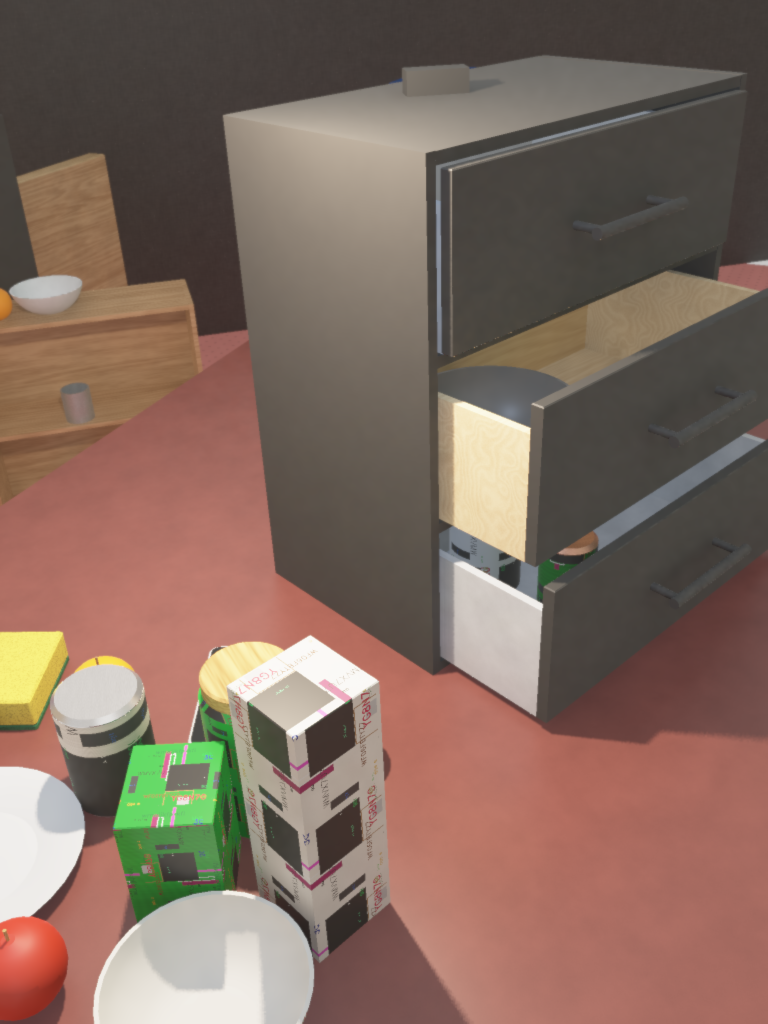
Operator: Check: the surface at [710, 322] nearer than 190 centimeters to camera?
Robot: Yep.
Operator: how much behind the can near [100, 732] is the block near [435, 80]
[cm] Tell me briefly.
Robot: 13.8 centimeters, approximately.
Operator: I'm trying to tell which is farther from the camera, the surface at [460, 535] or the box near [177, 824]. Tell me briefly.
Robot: Looks like the surface at [460, 535].
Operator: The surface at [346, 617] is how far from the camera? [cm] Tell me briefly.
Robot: Close to 105.0 centimeters.
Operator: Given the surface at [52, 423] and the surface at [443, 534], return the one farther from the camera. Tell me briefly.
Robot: The surface at [52, 423] is the farther one.
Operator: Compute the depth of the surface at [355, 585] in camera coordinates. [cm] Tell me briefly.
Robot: I'd say 101.2 centimeters.
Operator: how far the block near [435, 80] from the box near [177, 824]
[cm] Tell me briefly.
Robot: It's about 68.4 centimeters.
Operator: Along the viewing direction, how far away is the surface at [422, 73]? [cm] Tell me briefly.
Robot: Looks like 91.3 centimeters.
